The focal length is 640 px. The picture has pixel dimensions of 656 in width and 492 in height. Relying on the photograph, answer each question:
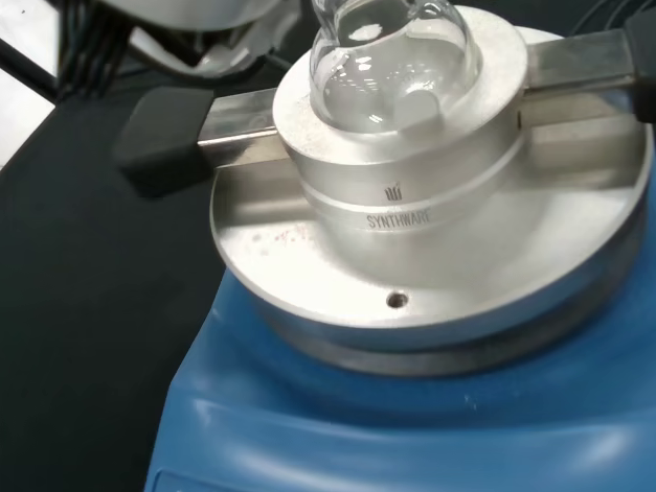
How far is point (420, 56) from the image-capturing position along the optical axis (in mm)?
183

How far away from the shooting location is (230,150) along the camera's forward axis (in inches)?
8.36

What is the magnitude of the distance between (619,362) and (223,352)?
0.414ft

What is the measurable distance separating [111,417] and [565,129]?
22.2cm

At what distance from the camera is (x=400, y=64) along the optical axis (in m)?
0.183

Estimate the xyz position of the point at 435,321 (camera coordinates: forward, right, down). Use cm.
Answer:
(16.8, 2.8, 2.0)

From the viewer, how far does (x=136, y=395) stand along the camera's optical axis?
292 millimetres

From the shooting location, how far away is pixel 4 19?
2.656 metres

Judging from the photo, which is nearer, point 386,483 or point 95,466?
point 386,483

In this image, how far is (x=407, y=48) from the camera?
0.183 meters

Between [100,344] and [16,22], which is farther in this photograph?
[16,22]

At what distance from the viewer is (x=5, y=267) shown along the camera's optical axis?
38.1 centimetres

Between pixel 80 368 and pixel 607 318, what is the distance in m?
0.239

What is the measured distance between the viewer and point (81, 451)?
279mm

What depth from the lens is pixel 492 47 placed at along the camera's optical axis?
0.191 meters

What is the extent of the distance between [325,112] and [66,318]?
0.215 m

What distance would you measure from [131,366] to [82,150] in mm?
205

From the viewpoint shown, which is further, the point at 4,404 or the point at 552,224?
the point at 4,404

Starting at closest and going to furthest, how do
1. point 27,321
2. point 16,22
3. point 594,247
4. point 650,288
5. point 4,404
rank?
point 594,247, point 650,288, point 4,404, point 27,321, point 16,22

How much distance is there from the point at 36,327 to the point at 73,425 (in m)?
0.074

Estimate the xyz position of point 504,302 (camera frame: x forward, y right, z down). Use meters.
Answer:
(0.166, 0.046, 0.015)

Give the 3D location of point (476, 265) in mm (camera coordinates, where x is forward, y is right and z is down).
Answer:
(176, 41, 5)

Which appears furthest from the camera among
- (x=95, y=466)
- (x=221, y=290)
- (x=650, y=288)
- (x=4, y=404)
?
(x=4, y=404)
